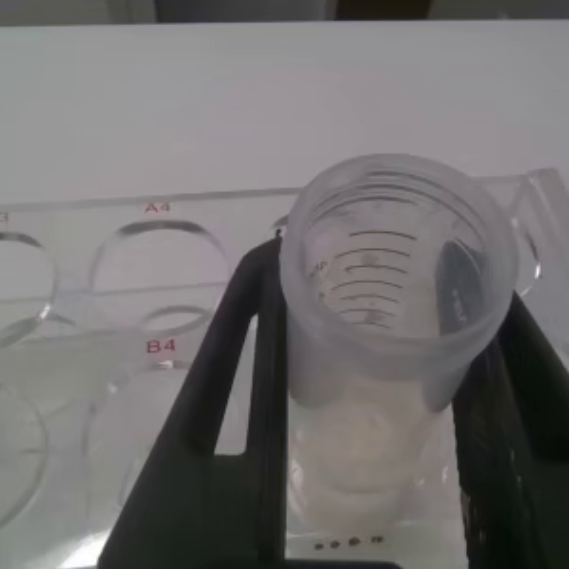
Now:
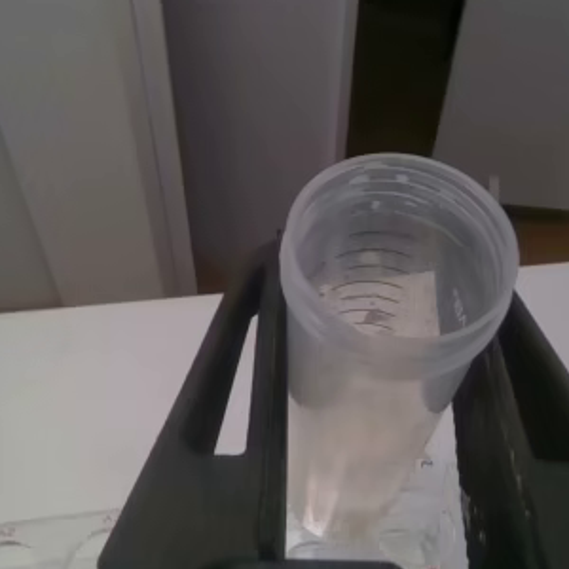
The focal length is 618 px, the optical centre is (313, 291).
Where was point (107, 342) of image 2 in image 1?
[31, 67]
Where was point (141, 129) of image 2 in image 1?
out of view
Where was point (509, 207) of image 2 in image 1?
hidden
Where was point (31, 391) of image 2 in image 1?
out of view
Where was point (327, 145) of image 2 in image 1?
out of view
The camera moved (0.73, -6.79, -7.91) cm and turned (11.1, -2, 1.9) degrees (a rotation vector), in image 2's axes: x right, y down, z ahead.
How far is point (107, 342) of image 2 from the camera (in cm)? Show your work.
In image 1: (31, 67)
Lens distortion: small
Corrected for the turn = (31, 67) rotated by (-11.1, 2, -1.9) degrees = (64, 206)
Parallax in y = 206 − 342 = -136 px
Pixels from centre = 206 − 291 = -85 px
Depth = (focal length × move down − pixels from centre × move ahead) / parallax = (618 × (-6.79) − (-85) × (-7.91)) / (-136) = (-4196.22 − 672.35) / (-136) = -4868.57 / (-136) = 35.8 cm
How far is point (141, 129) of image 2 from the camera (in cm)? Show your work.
In image 1: out of view, so can't triangulate
Depth by eye ≈ 79.4 cm
